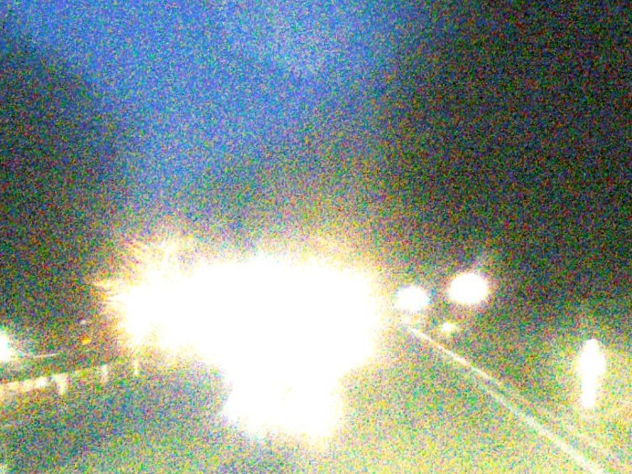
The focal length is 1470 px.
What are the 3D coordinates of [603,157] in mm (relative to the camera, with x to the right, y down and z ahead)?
(7306, -1941, 37240)

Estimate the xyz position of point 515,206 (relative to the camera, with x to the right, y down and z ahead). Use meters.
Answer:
(8.15, -1.18, 59.84)

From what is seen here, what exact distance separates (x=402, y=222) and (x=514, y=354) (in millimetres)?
6906

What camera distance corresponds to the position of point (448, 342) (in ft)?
197

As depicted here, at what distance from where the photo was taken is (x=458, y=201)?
60.0 m

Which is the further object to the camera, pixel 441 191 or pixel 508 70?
pixel 441 191

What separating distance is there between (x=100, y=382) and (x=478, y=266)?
32.0 meters

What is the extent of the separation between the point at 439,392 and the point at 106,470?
154ft

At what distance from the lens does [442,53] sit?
165 ft

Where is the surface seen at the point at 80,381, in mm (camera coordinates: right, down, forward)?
(-4707, 2764, 29943)

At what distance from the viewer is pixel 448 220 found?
60.2 meters

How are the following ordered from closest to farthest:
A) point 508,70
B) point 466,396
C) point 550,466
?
1. point 550,466
2. point 508,70
3. point 466,396

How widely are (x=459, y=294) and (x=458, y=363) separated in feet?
8.73

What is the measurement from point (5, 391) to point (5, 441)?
0.73 metres

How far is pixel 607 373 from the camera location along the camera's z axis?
21239 mm

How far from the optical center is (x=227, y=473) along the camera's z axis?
1368cm

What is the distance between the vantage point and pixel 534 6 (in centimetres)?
3775

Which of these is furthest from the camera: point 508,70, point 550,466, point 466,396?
point 466,396

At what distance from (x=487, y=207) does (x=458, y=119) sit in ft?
11.9

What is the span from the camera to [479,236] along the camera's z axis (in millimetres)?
60056

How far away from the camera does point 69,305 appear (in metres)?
22.3
